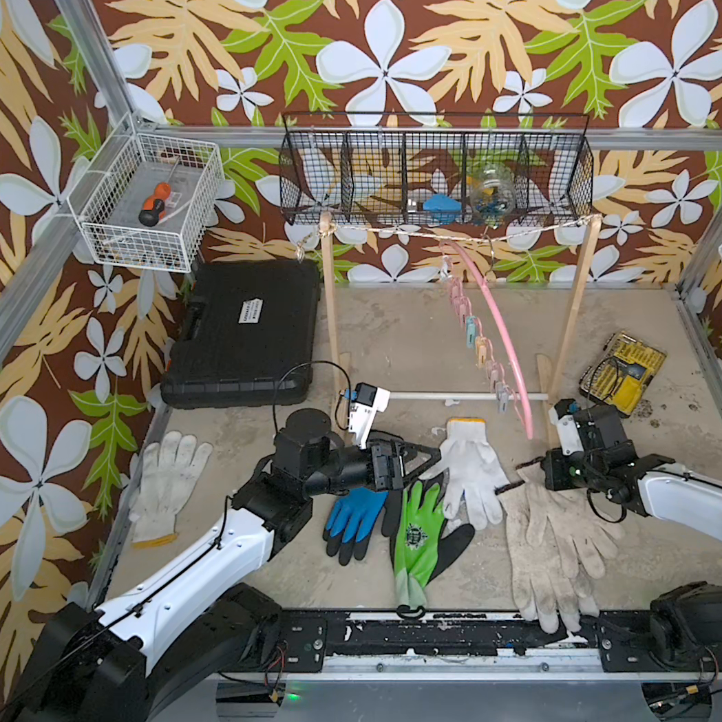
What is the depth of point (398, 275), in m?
1.262
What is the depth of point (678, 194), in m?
1.074
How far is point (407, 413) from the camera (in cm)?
101.4
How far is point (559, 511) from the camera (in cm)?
86.5
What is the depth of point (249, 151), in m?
0.989
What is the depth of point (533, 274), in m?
1.250
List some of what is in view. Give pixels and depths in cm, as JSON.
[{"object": "dirty white glove", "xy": [574, 522], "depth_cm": 86.3}, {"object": "pink clip hanger", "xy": [522, 405], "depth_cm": 72.3}, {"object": "wooden drying rack frame", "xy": [553, 387], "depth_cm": 96.9}, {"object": "white glove", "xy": [171, 466], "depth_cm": 93.6}, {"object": "black wire basket", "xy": [409, 170], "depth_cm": 99.1}, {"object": "green rubber glove", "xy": [423, 544], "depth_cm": 84.0}]
